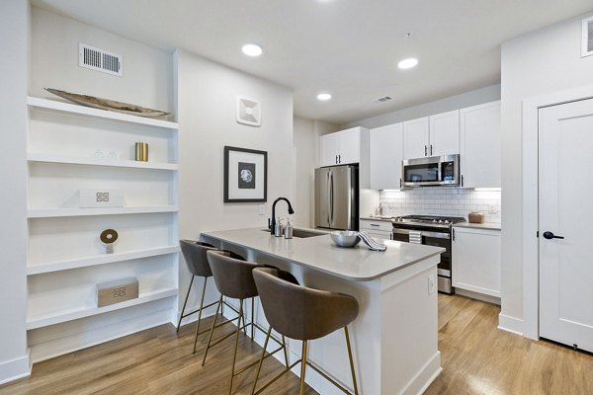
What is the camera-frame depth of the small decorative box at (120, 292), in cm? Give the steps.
Edge pixels: (96, 296), (139, 286)
Actual size parallel to the image plane ≈ 38.5 cm
Apparent size = √((139 - 96)² + (296 - 286)²) = 44 px
Focal length ≈ 270 px
Depth = focal length × actual size / apparent size = 270 × 38.5 / 44 = 236.2 cm
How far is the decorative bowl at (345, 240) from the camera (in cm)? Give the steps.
Edge pixels: (331, 239), (360, 239)
Actual size parallel to the image plane ≈ 21.4 cm
Apparent size = 360 - 331 = 29 px
Depth = focal length × actual size / apparent size = 270 × 21.4 / 29 = 199.2 cm
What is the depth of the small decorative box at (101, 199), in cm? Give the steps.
Edge pixels: (79, 198), (124, 198)
Actual size parallel to the image plane ≈ 38.4 cm
Apparent size = 124 - 79 = 45 px
Depth = focal length × actual size / apparent size = 270 × 38.4 / 45 = 230.4 cm
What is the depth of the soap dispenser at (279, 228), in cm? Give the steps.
Edge pixels: (278, 217), (278, 236)
Actual size parallel to the image plane ≈ 18.7 cm
Apparent size = 236 - 217 = 19 px
Depth = focal length × actual size / apparent size = 270 × 18.7 / 19 = 265.7 cm
